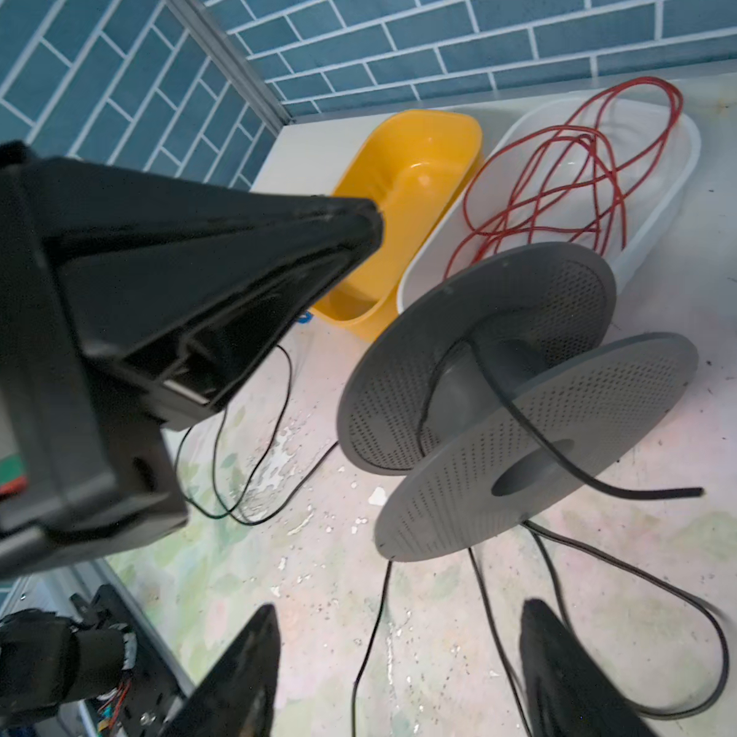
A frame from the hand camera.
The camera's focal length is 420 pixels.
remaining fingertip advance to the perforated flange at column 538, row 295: 6 in
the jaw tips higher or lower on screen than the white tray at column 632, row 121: lower
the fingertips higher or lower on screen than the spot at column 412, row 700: higher
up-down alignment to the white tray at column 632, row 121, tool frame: 5 in up
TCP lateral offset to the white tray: 8 in right
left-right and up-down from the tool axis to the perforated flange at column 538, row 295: 3 in right / 1 in up
